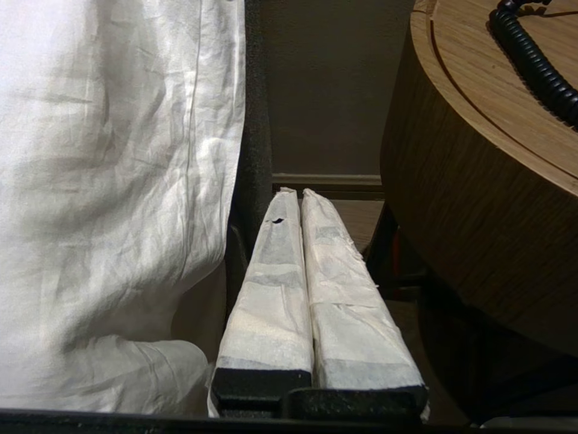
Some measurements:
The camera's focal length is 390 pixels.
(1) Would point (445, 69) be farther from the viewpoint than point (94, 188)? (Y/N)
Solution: Y.
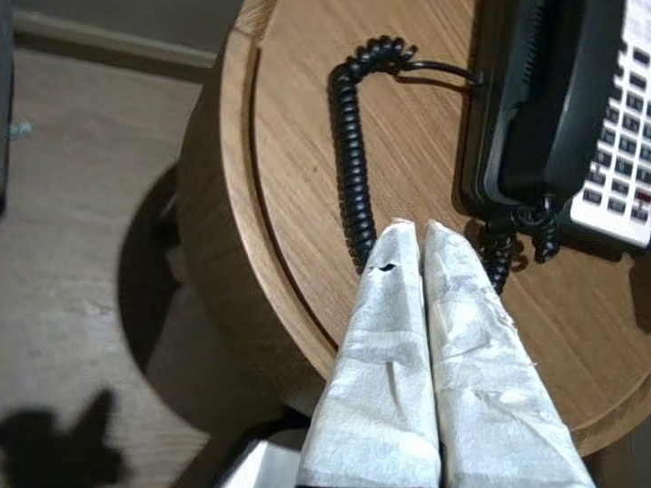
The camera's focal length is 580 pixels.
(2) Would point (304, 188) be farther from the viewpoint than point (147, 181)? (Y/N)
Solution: N.
